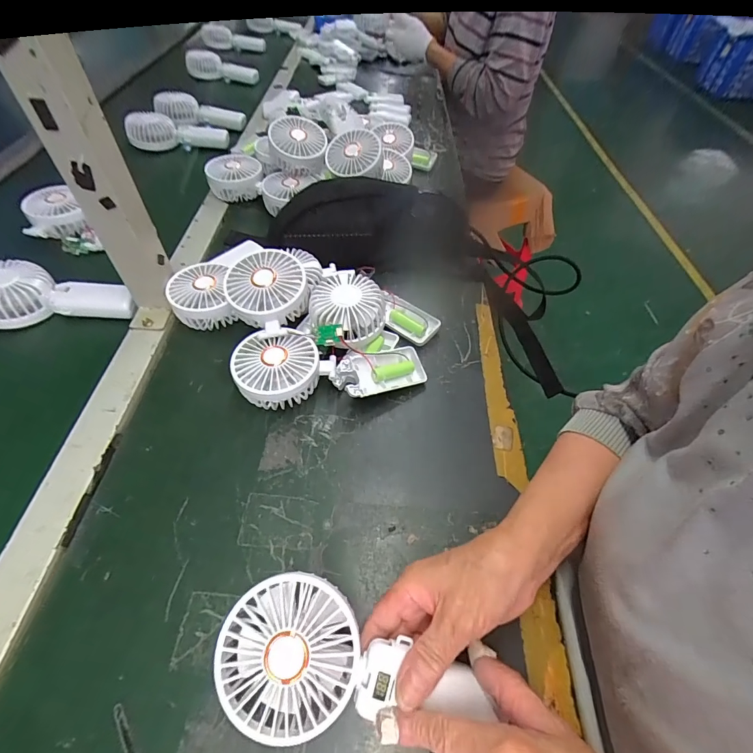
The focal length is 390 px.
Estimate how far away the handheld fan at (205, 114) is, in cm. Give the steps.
Opposite edges: (153, 98), (242, 130)
Actual size ≈ 19.9 cm
Size in the image = √((242 - 153)² + (130 - 98)²) = 95 px
Distance from the camera = focal length · actual size / size in the image = 390 · 19.9 / 95 = 81.7 cm
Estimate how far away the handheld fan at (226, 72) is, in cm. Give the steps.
Opposite edges: (185, 64), (258, 71)
Actual size ≈ 19.1 cm
Size in the image = √((258 - 185)² + (71 - 64)²) = 73 px
Distance from the camera = focal length · actual size / size in the image = 390 · 19.1 / 73 = 102.0 cm
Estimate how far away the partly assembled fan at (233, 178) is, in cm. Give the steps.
Opposite edges: (205, 177), (263, 177)
Actual size ≈ 9.5 cm
Size in the image = 263 - 205 = 58 px
Distance from the camera = focal length · actual size / size in the image = 390 · 9.5 / 58 = 63.9 cm
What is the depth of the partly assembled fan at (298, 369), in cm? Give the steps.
Opposite edges: (230, 375), (412, 347)
Actual size ≈ 19.9 cm
Size in the image = √((412 - 230)² + (375 - 347)²) = 184 px
Distance from the camera = focal length · actual size / size in the image = 390 · 19.9 / 184 = 42.2 cm
